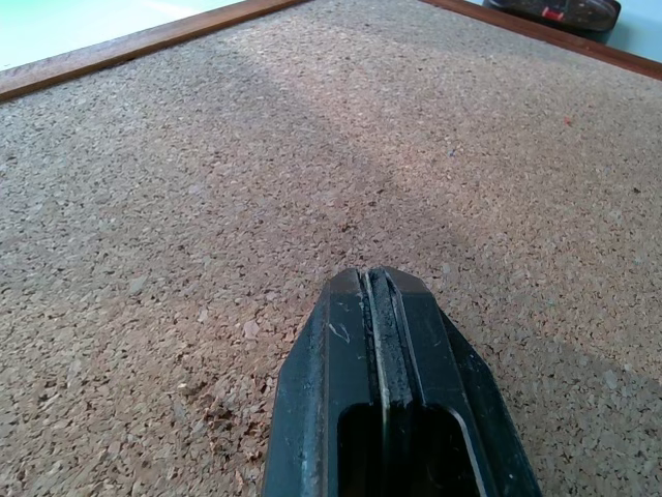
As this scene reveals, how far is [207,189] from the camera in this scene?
0.435 ft

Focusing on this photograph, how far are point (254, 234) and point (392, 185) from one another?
0.170 ft

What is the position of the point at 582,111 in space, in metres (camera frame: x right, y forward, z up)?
(0.120, 0.189, 0.068)

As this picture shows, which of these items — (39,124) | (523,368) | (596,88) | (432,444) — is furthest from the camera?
(596,88)

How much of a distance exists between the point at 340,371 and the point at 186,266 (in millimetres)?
65

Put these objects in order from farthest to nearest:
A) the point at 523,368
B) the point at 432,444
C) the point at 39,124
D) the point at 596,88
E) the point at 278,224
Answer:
the point at 596,88 → the point at 39,124 → the point at 278,224 → the point at 523,368 → the point at 432,444

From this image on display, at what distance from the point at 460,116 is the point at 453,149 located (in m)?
0.026

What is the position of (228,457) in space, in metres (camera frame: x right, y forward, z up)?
(-0.021, 0.082, -0.042)

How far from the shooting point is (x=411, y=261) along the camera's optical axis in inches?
4.71

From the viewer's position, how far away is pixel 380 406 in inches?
2.36

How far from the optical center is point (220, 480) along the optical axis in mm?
79

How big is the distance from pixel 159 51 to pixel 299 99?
3.10 inches

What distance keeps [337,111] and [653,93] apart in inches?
6.74

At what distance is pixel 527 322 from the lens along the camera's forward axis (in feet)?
0.358

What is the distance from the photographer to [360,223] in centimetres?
12.8

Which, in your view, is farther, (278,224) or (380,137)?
(380,137)

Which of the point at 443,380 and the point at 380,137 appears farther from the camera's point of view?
the point at 380,137

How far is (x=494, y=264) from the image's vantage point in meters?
0.122

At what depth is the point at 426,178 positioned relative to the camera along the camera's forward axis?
0.146m

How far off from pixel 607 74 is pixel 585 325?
0.180 m

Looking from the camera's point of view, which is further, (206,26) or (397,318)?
(206,26)

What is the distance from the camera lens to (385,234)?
0.126 m

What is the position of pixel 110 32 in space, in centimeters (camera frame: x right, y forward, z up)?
(-11.0, 20.0, 11.1)
